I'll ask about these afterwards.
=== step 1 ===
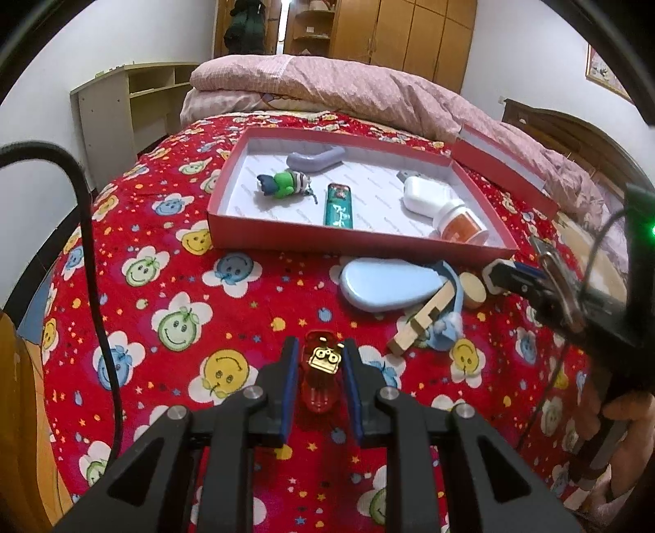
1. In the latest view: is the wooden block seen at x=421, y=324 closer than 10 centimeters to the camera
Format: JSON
{"estimate": false}
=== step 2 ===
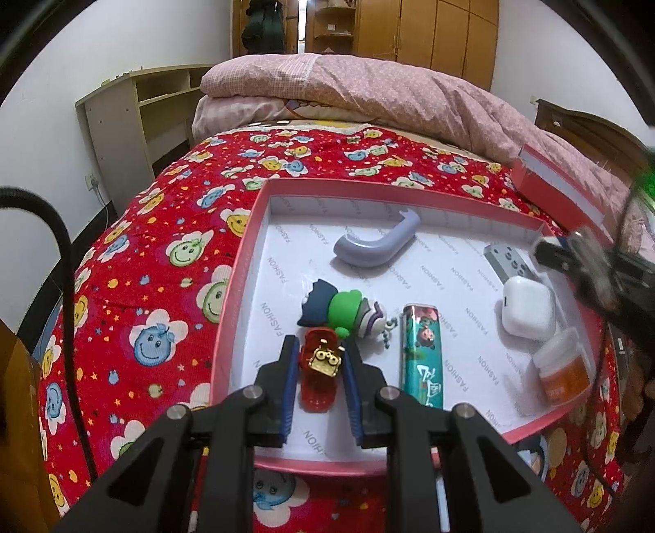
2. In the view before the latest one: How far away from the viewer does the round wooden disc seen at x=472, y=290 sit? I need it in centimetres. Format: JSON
{"estimate_cm": 17.6}
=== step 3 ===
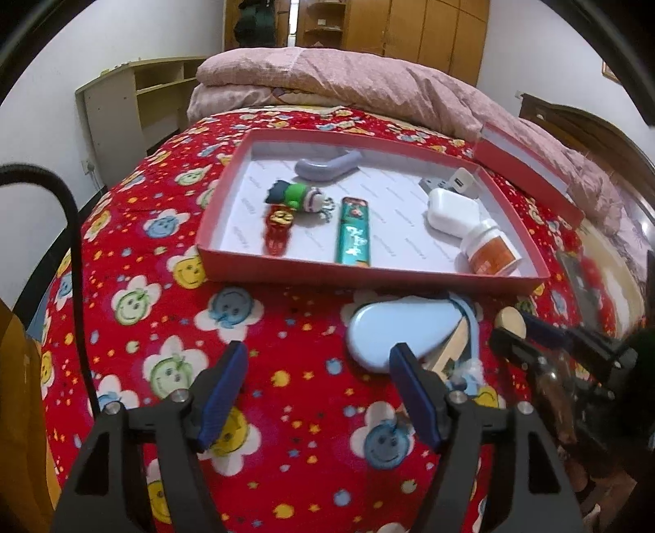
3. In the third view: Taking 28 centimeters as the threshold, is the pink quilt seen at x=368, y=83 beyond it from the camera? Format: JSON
{"estimate": true}
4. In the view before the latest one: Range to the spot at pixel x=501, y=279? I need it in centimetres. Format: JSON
{"estimate_cm": 16.7}
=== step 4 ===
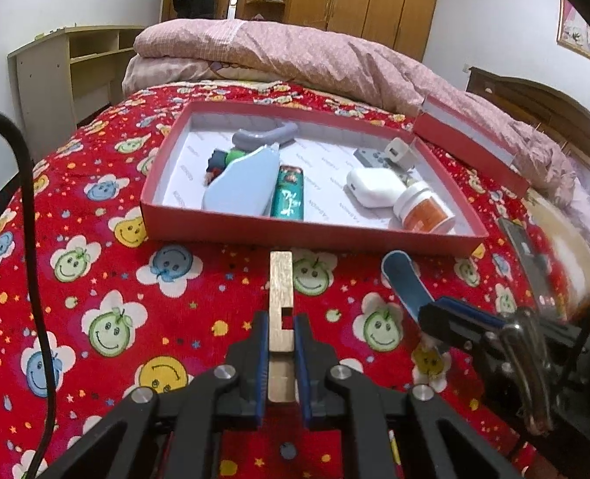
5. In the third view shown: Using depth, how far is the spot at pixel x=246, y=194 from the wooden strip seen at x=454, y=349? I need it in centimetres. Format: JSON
{"estimate_cm": 19.9}
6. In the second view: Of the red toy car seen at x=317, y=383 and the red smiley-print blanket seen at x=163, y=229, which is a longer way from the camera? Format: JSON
{"estimate": "red smiley-print blanket"}
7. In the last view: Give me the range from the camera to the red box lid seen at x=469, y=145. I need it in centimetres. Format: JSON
{"estimate_cm": 41.0}
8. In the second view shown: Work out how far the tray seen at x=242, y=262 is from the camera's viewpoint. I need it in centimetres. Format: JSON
{"estimate_cm": 12.9}
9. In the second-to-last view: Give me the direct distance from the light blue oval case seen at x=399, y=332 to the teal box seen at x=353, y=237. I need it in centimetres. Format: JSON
{"estimate_cm": 7.3}
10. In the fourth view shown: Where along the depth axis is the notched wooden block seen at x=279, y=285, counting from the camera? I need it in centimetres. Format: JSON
{"estimate_cm": 12.9}
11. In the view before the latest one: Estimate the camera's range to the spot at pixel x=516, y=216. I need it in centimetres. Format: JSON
{"estimate_cm": 19.5}
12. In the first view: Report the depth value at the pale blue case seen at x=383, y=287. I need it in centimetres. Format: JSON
{"estimate_cm": 15.8}
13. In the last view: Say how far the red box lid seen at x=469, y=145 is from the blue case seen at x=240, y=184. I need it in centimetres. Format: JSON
{"estimate_cm": 46.4}
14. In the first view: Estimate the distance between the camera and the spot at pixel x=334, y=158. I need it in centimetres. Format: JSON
{"estimate_cm": 26.1}
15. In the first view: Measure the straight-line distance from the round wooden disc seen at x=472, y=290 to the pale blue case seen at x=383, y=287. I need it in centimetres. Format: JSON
{"estimate_cm": 8.6}
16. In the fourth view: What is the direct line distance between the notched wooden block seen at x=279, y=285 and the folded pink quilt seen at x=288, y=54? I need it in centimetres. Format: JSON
{"estimate_cm": 74.9}
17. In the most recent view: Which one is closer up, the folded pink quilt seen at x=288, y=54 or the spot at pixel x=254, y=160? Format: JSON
{"estimate": "spot at pixel x=254, y=160"}
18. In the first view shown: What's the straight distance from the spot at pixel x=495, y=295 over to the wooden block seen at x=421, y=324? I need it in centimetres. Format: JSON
{"estimate_cm": 10.9}
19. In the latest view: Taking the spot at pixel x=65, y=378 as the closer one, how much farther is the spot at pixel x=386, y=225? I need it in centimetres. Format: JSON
{"estimate_cm": 13.2}
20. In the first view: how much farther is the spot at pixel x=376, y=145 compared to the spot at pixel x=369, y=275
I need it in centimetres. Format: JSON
{"estimate_cm": 11.6}
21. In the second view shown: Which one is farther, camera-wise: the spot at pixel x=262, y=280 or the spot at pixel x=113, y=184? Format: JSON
{"estimate": "spot at pixel x=113, y=184"}
